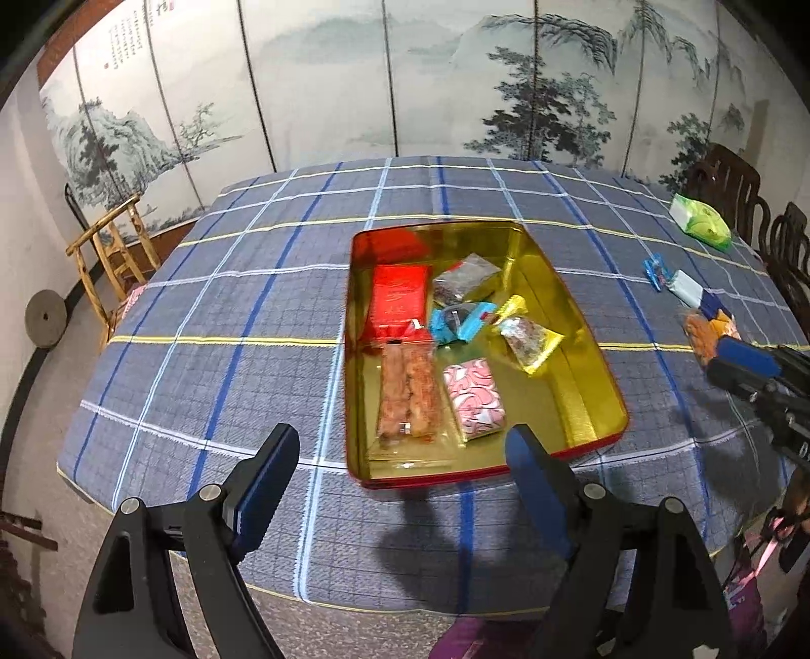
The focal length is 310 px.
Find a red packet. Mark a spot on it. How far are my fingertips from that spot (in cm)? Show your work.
Where the fingertips would meet: at (402, 426), depth ≈ 13.1 cm
Red packet: at (398, 309), depth ≈ 26.7 cm
Forward = object depth − fingertip depth = 26.7 − 13.1 = 13.6 cm
Right of the fingertips ≈ -0.4 cm
Down from the fingertips ≈ -6.5 cm
Total distance = √(forward² + right² + down²) = √(13.6² + (-0.4)² + (-6.5)²) = 15.1 cm
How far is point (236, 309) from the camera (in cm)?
31.0
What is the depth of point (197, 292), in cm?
34.1
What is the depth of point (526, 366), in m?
0.239
